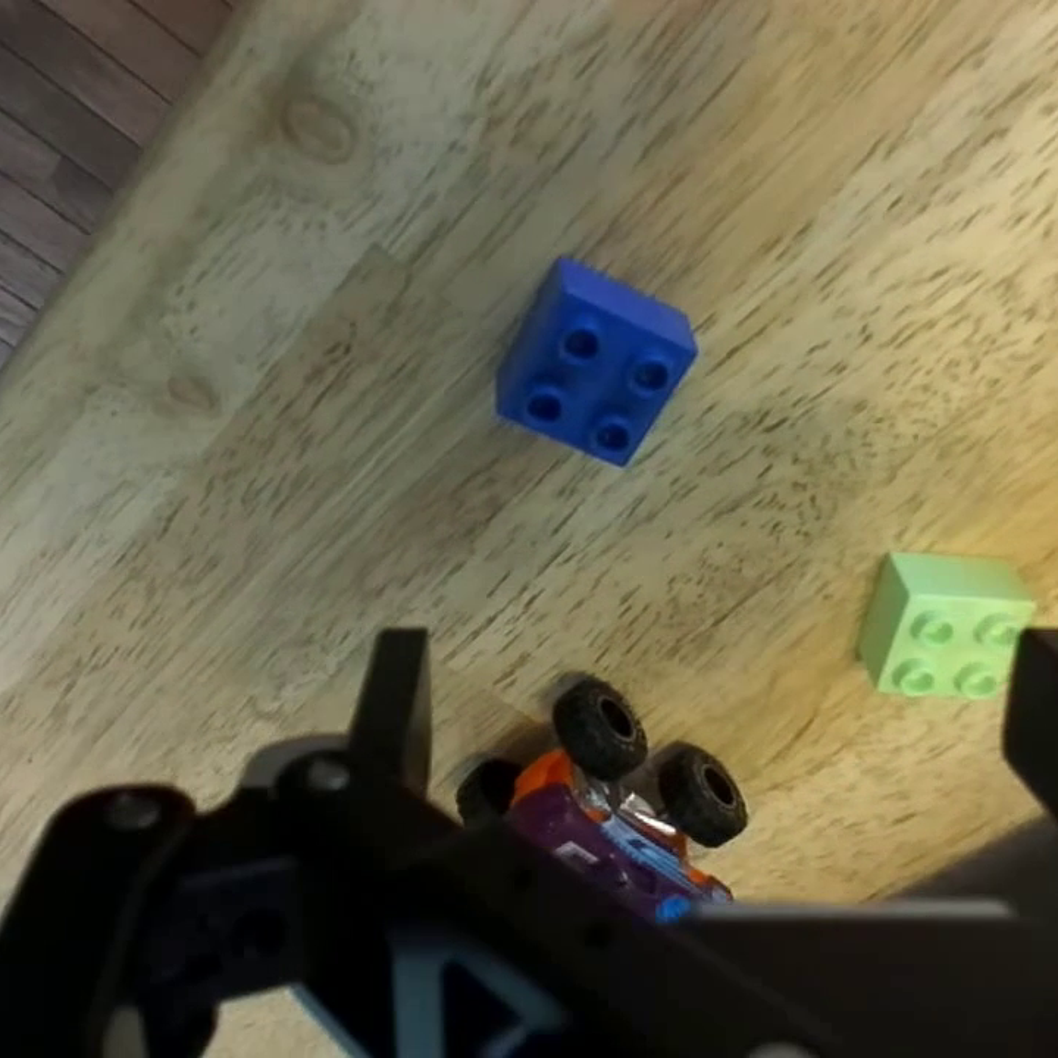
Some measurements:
Question: Does a tool sliding straight from the small blue block @ (603, 354) to the light green block @ (955, 607) move toward the image's right edge?
Answer: Yes.

Question: In image pixels, stepping by dx = x of the small blue block @ (603, 354) minus x of the light green block @ (955, 607) moves you which way, right or left?
Answer: Left.

Question: Which has less clearance from the photo's top edge, the light green block @ (955, 607) or the small blue block @ (603, 354)?
Answer: The small blue block.

